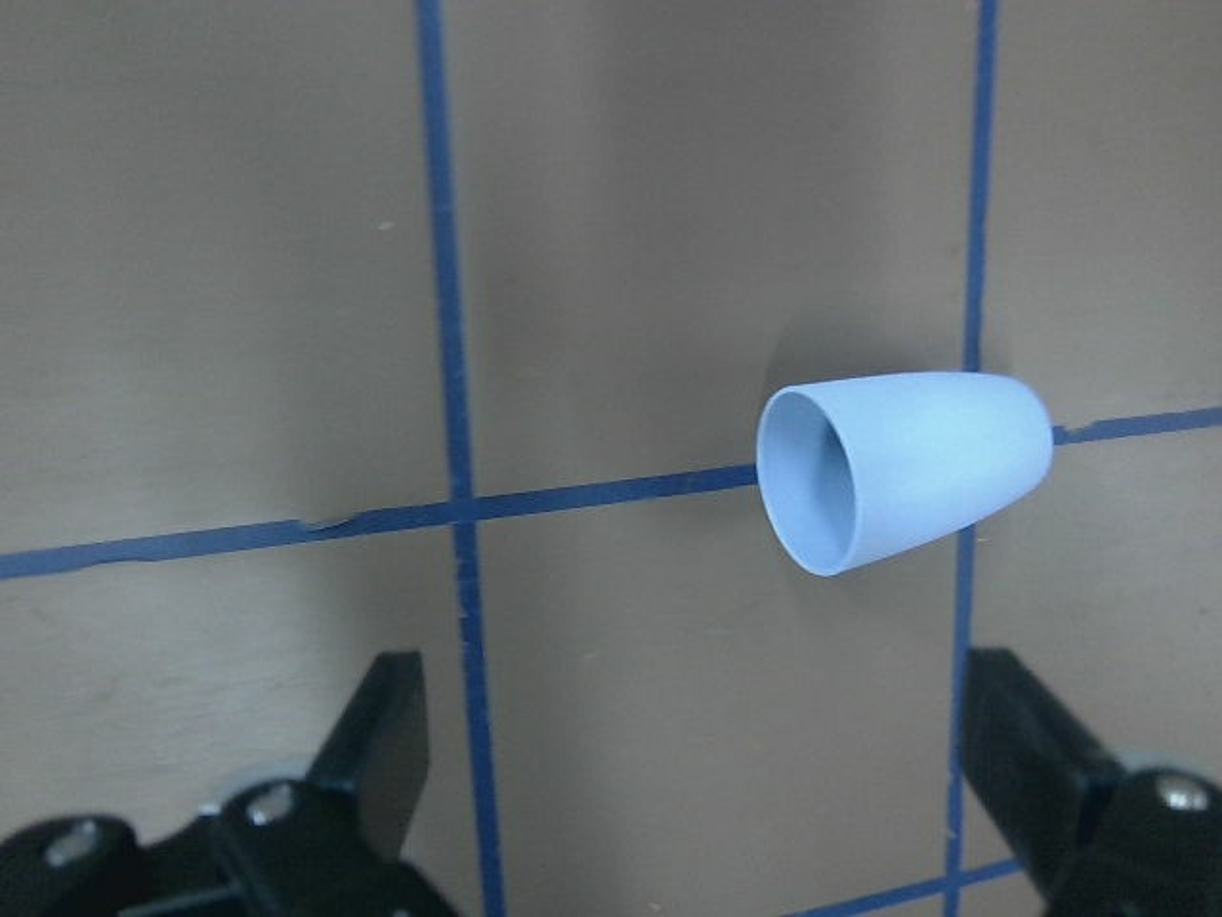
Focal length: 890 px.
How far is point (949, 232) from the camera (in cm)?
40.5
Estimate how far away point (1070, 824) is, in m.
0.109
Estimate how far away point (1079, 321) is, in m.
0.431
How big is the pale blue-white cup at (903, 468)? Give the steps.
Physical span ≈ 12.0 cm
Opposite edges: (761, 486), (1051, 450)
Span in the image = √((1051 - 761)² + (486 - 450)²) = 292 px
